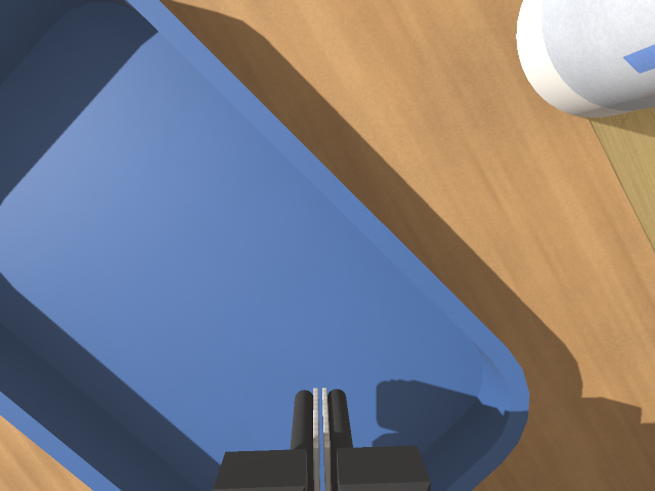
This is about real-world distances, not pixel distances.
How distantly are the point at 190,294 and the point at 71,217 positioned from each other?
0.041 meters

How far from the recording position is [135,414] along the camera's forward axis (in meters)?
0.142

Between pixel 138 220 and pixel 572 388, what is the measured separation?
0.147 m

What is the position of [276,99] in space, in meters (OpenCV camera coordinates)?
(-0.015, -0.043, 0.132)

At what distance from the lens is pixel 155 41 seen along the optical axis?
126 millimetres

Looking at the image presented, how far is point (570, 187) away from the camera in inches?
5.43

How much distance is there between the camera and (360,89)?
0.132 metres

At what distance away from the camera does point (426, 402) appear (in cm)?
14.4

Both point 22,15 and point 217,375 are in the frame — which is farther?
point 217,375

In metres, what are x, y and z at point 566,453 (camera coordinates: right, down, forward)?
(0.080, 0.070, 0.151)

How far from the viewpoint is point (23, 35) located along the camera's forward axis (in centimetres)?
11.9

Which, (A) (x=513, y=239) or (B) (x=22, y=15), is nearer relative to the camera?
(B) (x=22, y=15)

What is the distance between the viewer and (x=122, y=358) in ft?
0.457

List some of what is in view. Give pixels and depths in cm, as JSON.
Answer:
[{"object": "tray", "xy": [207, 272], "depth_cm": 13.6}]

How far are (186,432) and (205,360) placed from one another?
0.025 meters

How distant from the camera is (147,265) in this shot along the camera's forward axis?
13.5 centimetres
